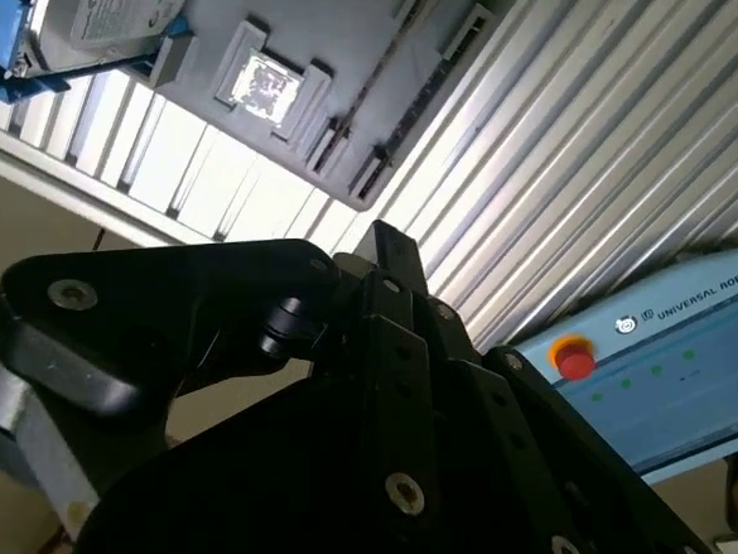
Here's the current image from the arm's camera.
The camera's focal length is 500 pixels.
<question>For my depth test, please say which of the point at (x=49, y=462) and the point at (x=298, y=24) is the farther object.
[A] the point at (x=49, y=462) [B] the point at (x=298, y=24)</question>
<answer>B</answer>
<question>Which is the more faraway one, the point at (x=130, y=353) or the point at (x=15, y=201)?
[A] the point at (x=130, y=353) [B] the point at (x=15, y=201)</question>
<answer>B</answer>
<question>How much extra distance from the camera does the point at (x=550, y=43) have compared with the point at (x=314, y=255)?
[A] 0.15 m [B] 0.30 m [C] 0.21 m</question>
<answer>C</answer>
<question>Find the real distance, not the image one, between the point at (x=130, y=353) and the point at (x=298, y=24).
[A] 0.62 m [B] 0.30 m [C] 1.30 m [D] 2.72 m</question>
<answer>B</answer>
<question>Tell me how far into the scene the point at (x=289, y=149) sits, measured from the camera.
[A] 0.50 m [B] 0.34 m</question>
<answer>B</answer>
